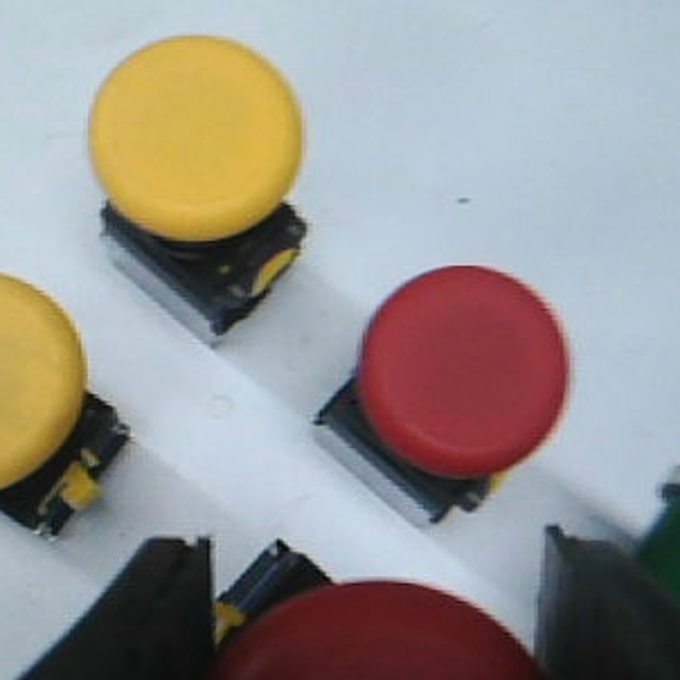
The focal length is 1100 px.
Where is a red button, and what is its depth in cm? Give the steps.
Location: (467, 354)
Edges: (461, 266), (461, 476)
Apparent span = 476 - 266 = 210 px
Actual span: about 3.7 cm
Depth = focal length * actual span / apparent span = 1100 * 3.7 / 210 = 19.4 cm
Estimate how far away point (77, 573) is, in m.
0.249
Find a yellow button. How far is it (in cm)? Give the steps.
Location: (197, 133)
Edges: (91, 139), (300, 139)
Apparent span = 300 - 91 = 209 px
Actual span: about 3.7 cm
Depth = focal length * actual span / apparent span = 1100 * 3.7 / 209 = 19.5 cm
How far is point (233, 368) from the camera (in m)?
0.265
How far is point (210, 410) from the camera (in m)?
0.262
